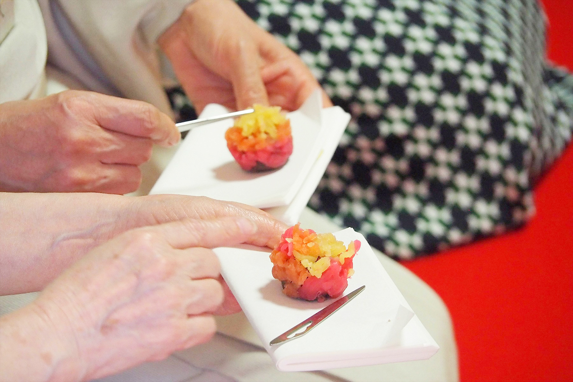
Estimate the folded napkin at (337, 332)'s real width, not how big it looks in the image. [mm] Around 78 millimetres
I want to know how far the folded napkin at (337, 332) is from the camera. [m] Around 0.386 metres
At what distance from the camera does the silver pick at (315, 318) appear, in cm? Around 39.4 centimetres
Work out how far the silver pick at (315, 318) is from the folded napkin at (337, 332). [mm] Around 14 millimetres
